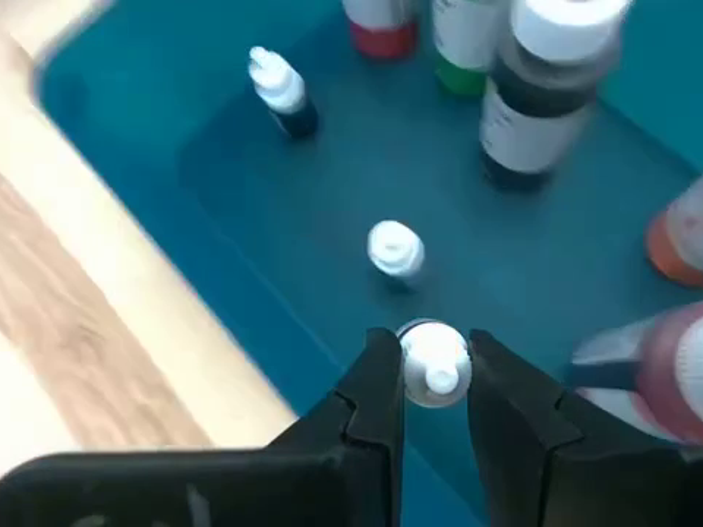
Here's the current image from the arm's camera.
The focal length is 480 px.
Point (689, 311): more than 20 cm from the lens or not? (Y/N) N
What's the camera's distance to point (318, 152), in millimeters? 225 mm
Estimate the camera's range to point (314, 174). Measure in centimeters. 22.3 cm
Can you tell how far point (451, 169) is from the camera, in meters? 0.210 m
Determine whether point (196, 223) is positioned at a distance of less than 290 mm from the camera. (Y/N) Y
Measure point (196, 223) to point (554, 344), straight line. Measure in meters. 0.158 m
